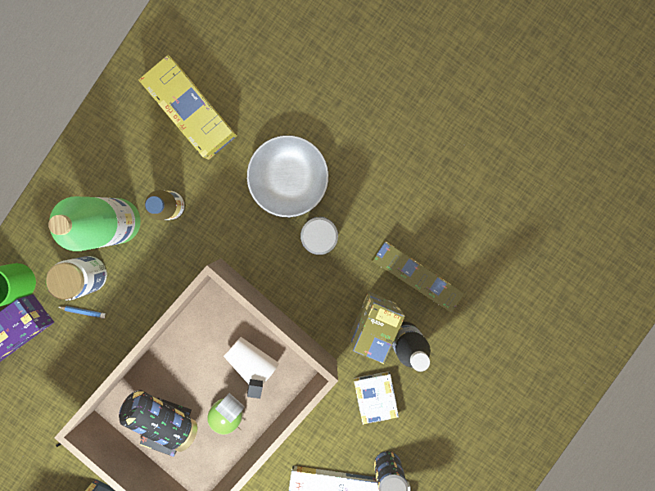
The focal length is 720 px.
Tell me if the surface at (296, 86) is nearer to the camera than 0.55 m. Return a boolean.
False

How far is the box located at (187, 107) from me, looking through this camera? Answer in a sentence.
I'd say 1.31 m.

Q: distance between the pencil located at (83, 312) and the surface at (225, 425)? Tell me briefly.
About 0.35 m apart.

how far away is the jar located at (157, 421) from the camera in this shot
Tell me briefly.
Maybe 1.28 m.

